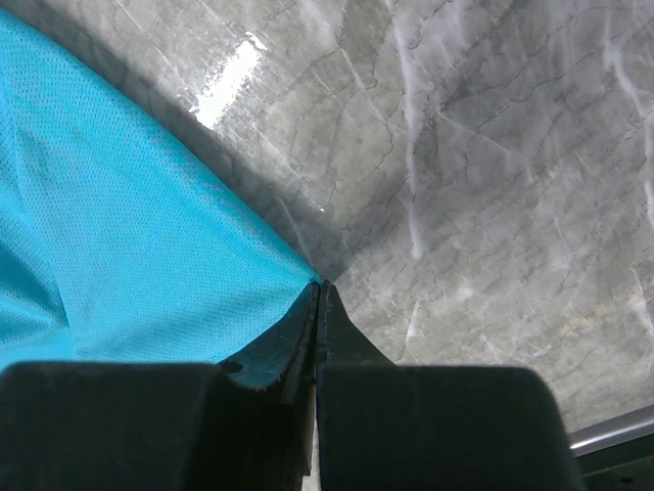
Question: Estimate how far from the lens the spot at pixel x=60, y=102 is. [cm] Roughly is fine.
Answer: 13 centimeters

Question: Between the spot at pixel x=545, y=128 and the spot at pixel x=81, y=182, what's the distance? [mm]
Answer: 160 millimeters

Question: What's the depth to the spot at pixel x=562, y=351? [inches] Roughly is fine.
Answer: 7 inches

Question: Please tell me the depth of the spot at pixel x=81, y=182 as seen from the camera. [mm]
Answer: 145 millimeters

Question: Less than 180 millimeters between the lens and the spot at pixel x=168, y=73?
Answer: Yep

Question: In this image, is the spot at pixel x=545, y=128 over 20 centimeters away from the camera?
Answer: Nope

